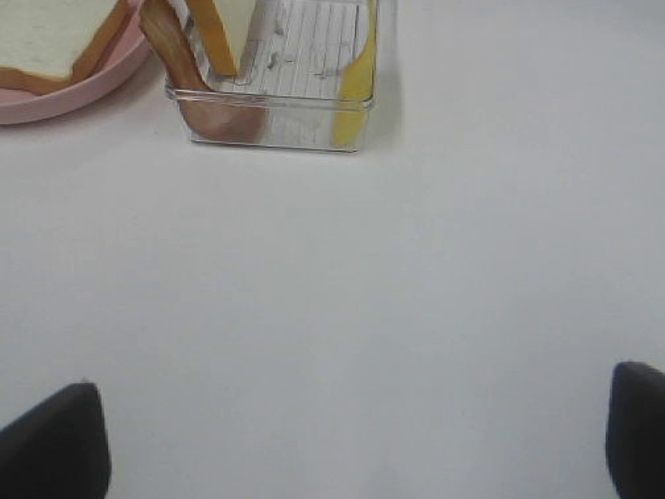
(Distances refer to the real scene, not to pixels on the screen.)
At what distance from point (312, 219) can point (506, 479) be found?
189 mm

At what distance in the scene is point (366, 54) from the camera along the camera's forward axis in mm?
444

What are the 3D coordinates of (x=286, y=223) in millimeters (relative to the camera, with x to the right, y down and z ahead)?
(-29, -16, 414)

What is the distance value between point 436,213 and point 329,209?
6.8 centimetres

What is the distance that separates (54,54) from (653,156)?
41.9 centimetres

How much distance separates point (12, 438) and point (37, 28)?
0.457 meters

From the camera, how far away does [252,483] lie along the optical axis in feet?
1.058

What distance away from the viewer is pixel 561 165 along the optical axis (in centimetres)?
44.6

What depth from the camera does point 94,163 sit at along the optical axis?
1.453 feet

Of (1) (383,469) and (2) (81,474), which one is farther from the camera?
(1) (383,469)

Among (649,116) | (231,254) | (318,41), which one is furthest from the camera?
(318,41)

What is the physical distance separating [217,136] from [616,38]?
0.329 metres

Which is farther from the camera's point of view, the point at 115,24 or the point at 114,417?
the point at 115,24

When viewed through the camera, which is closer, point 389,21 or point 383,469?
point 383,469

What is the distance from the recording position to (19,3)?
50.0cm

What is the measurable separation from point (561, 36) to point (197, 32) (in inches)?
11.23

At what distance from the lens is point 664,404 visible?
0.330ft

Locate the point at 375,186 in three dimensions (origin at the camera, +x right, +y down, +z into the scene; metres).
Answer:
(0.028, -0.041, 0.433)

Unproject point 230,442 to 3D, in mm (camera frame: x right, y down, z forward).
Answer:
(-51, 97, 334)

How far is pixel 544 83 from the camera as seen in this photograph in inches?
19.47

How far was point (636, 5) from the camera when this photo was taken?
0.552 m

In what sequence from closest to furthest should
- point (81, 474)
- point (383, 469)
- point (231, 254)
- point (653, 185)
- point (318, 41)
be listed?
point (81, 474) < point (383, 469) < point (231, 254) < point (653, 185) < point (318, 41)

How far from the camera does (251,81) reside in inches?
19.39
